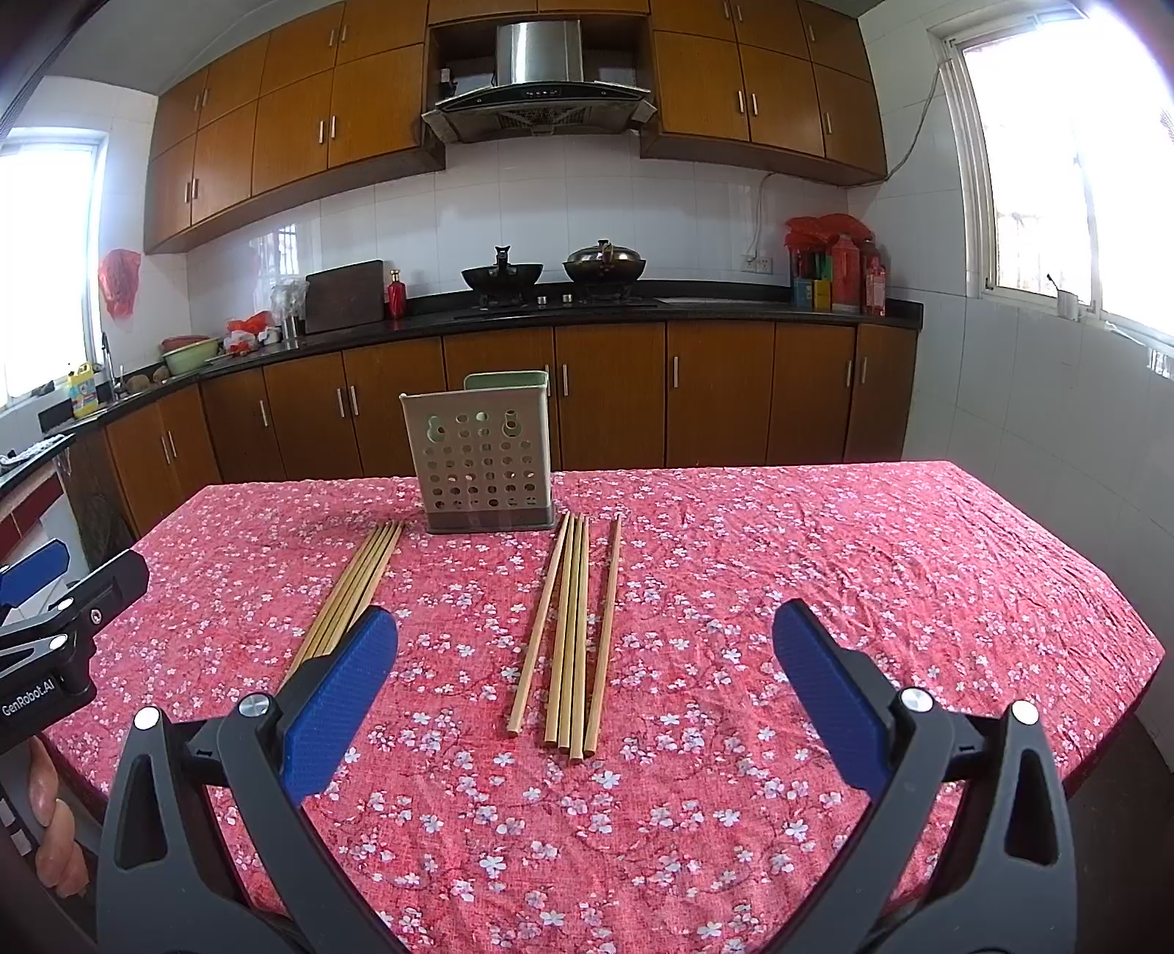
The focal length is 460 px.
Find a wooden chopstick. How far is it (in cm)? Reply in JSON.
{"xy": [556, 555], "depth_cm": 39.4}
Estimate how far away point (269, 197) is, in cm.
133.6
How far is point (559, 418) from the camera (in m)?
1.58
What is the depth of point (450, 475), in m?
0.42
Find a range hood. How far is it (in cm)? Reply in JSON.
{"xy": [540, 94], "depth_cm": 119.9}
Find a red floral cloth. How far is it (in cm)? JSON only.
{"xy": [711, 806], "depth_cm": 18.0}
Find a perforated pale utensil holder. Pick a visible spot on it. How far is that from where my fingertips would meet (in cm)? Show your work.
Where the fingertips would meet: pixel (590, 602), depth ~ 12.9 cm
Perforated pale utensil holder: pixel (483, 439), depth ~ 40.2 cm
Ahead = object depth - fingertip depth = 40.2 - 12.9 = 27.3 cm
Right of the fingertips ~ -9.4 cm
Down from the fingertips ~ -7.1 cm
Distance = sqrt(ahead**2 + right**2 + down**2) = sqrt(27.3**2 + (-9.4)**2 + (-7.1)**2) = 29.7 cm
